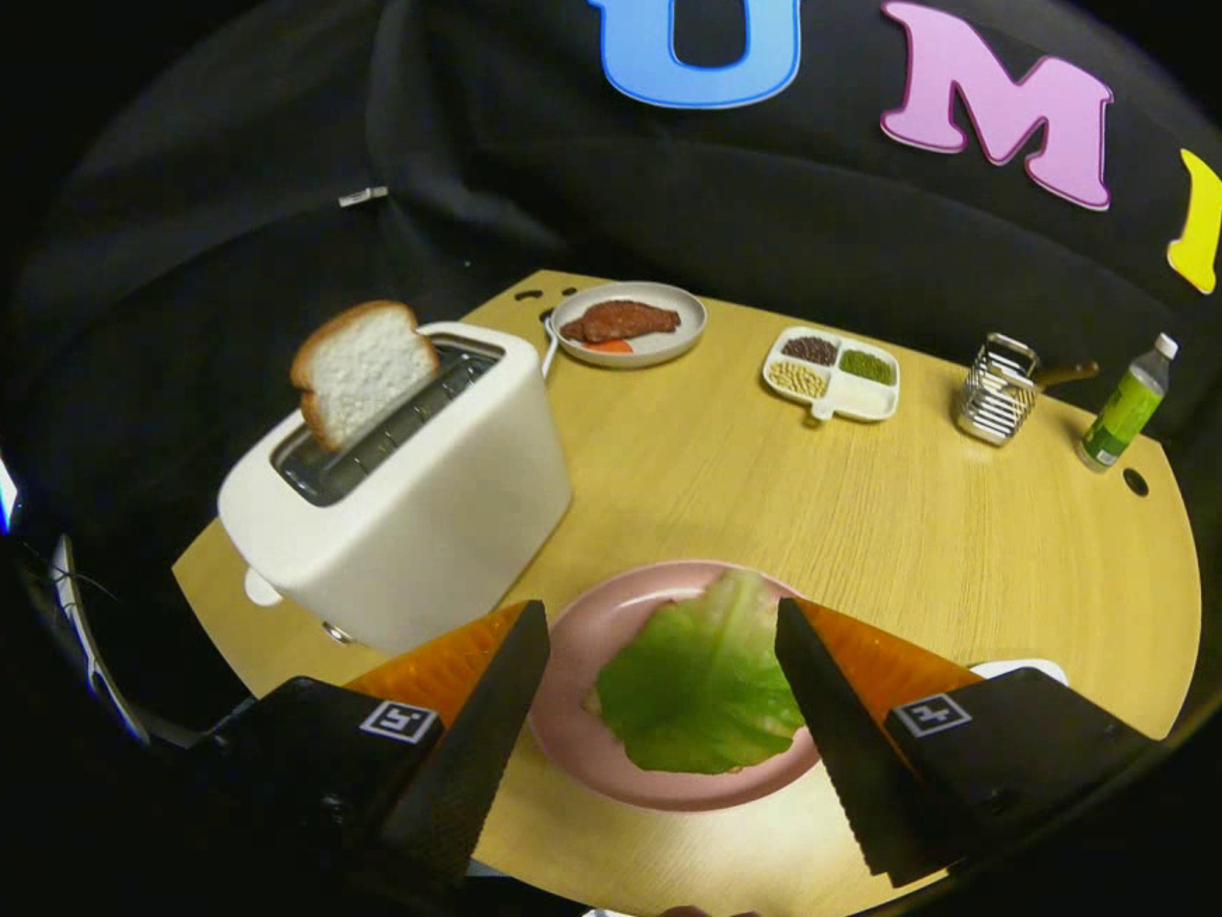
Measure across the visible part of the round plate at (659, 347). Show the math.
Physical size ≈ 20.0 cm
Opposite edges: (554, 325), (704, 325)
Apparent size = 704 - 554 = 150 px
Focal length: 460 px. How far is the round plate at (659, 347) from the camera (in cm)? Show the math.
Distance from the camera = focal length · physical size / apparent size = 460 · 20.0 / 150 = 61.3 cm
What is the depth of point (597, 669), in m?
0.256
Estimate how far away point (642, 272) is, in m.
0.729
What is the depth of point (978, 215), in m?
0.451
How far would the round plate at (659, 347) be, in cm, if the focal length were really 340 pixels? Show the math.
Distance from the camera = focal length · physical size / apparent size = 340 · 20.0 / 150 = 45.3 cm
